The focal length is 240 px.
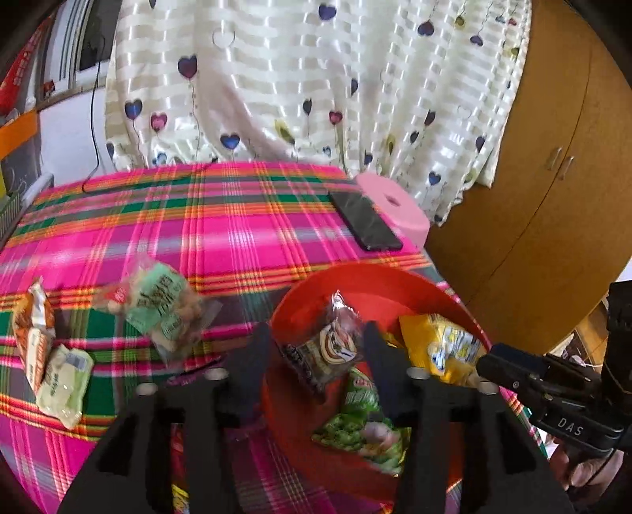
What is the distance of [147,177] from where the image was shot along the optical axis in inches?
14.44

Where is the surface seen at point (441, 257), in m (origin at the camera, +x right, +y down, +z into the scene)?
(0.566, -0.035, 0.976)

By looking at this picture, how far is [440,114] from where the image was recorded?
61.4 centimetres

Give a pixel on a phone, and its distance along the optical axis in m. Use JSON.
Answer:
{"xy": [365, 222], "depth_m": 0.388}

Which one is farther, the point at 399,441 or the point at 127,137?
the point at 127,137

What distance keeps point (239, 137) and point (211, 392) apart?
57.6 centimetres

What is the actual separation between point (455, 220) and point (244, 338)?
97.5 cm

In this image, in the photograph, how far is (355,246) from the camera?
1.140 feet

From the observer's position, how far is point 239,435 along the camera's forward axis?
0.143 metres

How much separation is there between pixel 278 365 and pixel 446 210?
0.912m

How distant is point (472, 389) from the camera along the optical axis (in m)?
0.063

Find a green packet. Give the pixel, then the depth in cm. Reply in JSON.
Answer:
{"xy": [162, 301], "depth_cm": 16.3}

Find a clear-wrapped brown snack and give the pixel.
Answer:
(328, 352)

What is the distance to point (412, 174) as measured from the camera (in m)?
0.768

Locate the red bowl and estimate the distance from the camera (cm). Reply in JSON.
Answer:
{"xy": [316, 285], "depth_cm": 22.0}

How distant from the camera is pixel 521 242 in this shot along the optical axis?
25.05 inches

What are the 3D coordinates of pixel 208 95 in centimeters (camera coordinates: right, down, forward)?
(-23.3, -37.4, 40.2)

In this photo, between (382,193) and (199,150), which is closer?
(199,150)

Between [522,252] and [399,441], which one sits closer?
[399,441]

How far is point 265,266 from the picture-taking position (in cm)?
27.7

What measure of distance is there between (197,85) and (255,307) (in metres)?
0.517

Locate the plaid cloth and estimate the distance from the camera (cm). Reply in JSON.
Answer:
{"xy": [198, 222], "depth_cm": 30.7}
